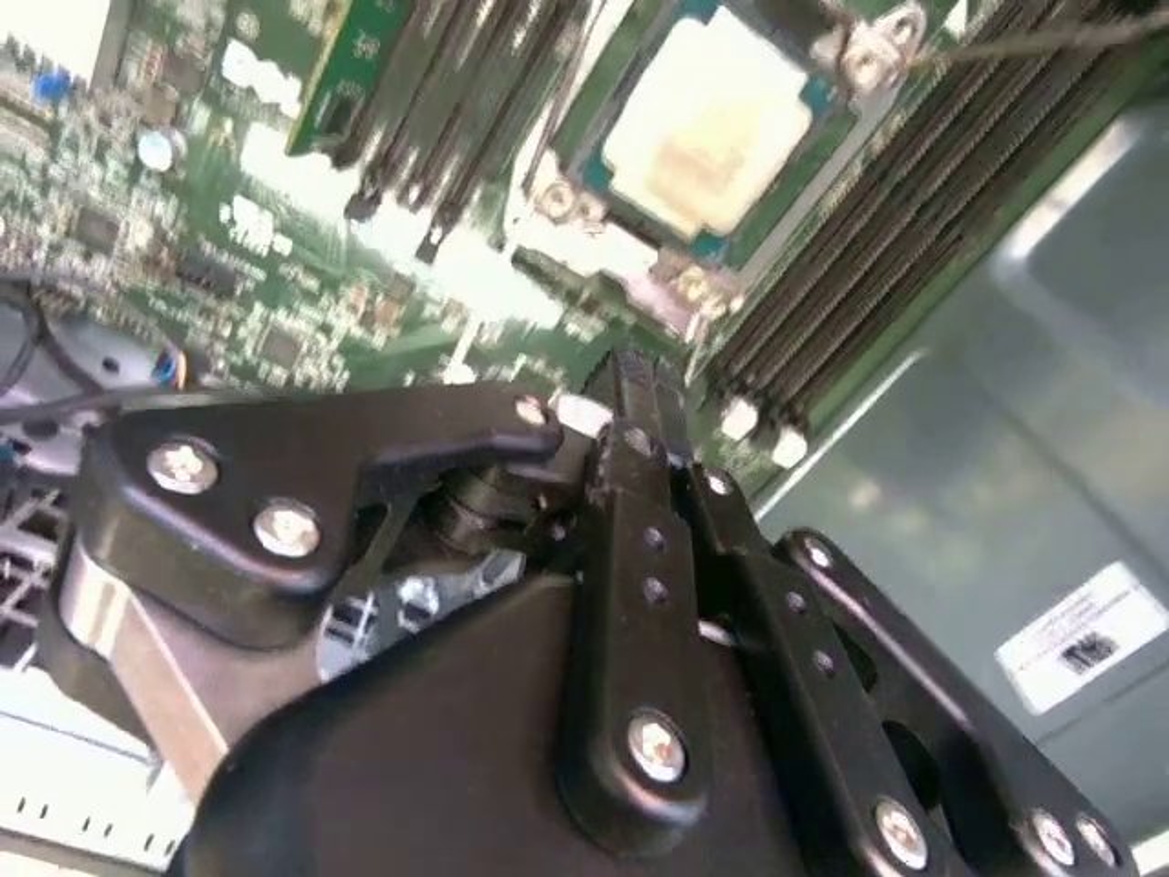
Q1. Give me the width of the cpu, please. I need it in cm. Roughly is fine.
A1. 4

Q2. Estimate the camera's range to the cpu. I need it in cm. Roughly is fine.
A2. 18

